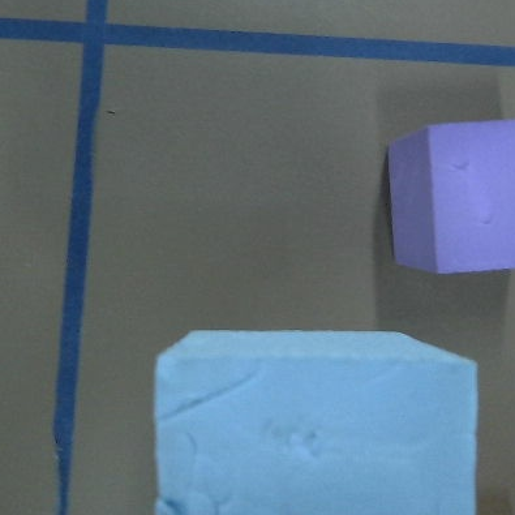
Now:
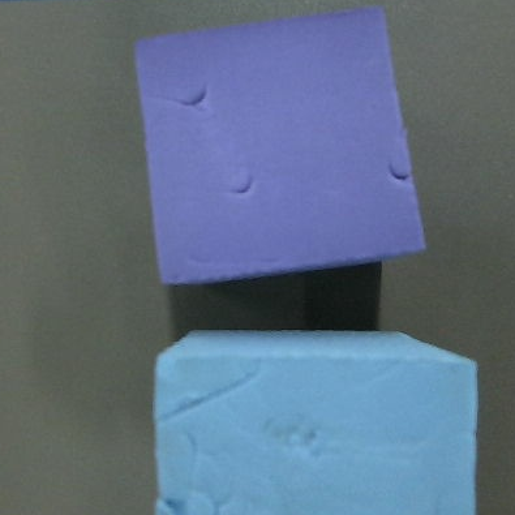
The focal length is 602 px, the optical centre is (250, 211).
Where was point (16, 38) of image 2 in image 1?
[278, 79]
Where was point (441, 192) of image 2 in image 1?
out of view
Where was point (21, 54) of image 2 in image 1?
[281, 91]
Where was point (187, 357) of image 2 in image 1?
moved
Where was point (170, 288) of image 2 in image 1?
[377, 262]
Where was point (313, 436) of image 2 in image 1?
moved
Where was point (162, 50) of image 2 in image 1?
[444, 132]
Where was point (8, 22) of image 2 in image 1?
[272, 67]
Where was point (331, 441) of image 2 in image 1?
moved
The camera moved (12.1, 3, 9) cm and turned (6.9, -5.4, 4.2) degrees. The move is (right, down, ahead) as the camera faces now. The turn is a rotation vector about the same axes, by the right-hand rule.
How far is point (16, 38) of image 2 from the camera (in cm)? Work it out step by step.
Match in image 1: (278, 79)
Lens distortion: small
Without the rotation = (278, 79) rotated by (-6.9, 5.4, -4.2) degrees = (327, 149)
Shift in x = 327 - 16 = 311 px
Pixels from centre = 327 - 250 = 77 px
Depth = (focal length * move right - pixels from centre * move ahead) / shift = (602 * 12.1 - 77 * 9) / 311 = (7284.2 - 693) / 311 = 6591.2 / 311 = 21.2 cm
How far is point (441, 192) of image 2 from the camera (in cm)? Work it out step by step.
Match in image 1: out of view, so can't triangulate
Depth by eye ≈ 19.8 cm
